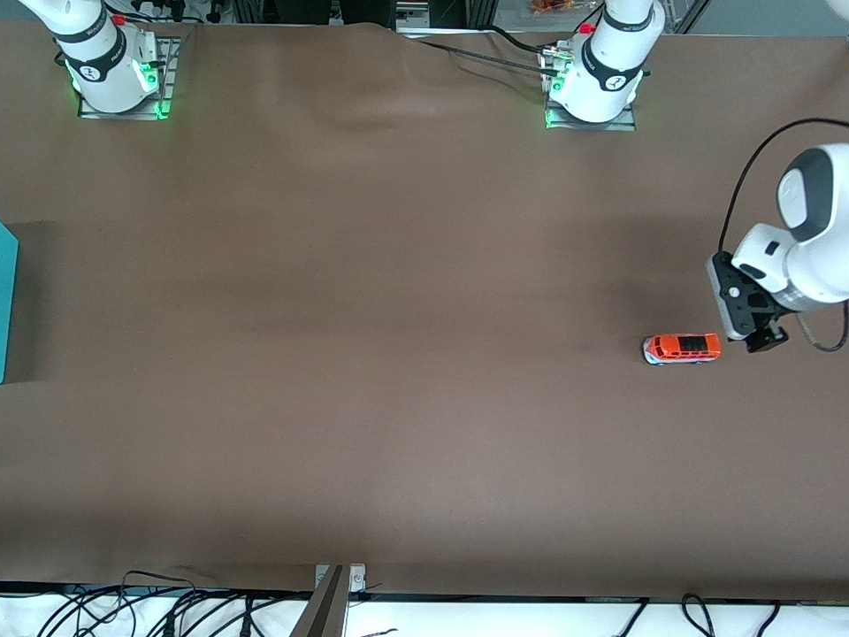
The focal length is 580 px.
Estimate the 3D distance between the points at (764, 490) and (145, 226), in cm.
124.8
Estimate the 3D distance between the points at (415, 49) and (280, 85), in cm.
30.5
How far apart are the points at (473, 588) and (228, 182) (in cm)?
89.2
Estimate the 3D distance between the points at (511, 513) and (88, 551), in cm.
72.0
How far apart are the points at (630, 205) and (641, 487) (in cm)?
55.8
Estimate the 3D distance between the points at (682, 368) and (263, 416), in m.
0.78
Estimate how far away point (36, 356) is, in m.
1.08
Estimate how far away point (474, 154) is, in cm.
121.7
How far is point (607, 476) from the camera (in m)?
1.01
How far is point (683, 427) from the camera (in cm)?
104.1
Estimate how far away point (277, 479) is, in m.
1.01
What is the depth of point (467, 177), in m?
1.20
